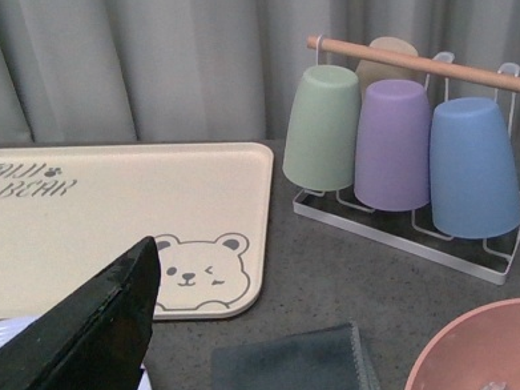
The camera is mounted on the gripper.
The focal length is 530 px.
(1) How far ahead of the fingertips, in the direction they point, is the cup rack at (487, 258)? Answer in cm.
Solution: About 30.0 centimetres along the axis.
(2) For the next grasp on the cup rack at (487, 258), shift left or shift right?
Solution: Easy: right.
